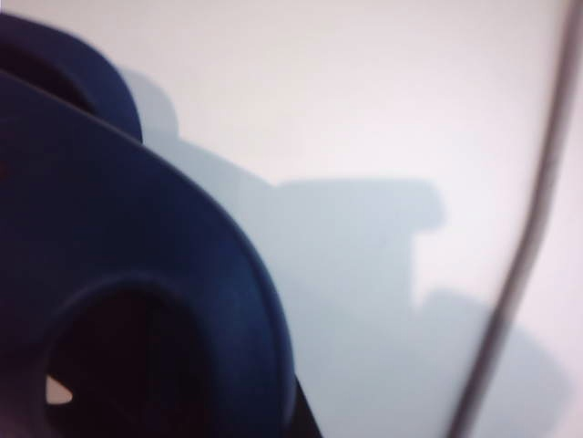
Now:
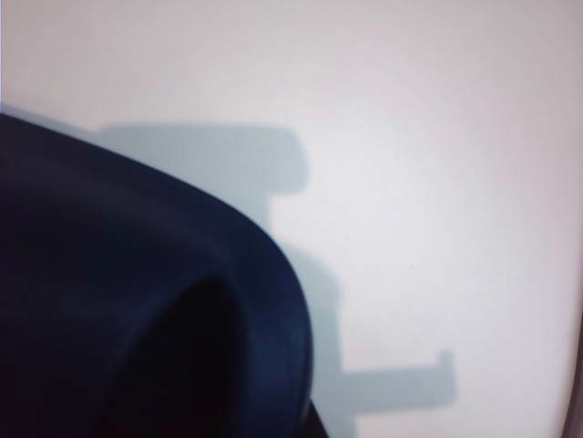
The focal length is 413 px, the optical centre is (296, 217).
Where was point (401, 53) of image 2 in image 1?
out of view
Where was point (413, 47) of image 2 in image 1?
out of view
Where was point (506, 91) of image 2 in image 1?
out of view
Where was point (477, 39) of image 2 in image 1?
out of view
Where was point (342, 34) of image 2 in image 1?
out of view
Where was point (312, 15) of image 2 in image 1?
out of view
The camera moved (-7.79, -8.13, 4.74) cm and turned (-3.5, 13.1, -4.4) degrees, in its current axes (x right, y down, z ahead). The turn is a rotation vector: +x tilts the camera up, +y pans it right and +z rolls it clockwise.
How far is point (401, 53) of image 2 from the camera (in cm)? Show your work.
In image 1: out of view, so can't triangulate
Estimated depth: about 19.0 cm
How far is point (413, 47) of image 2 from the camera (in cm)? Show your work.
In image 1: out of view, so can't triangulate
Estimated depth: about 19.2 cm
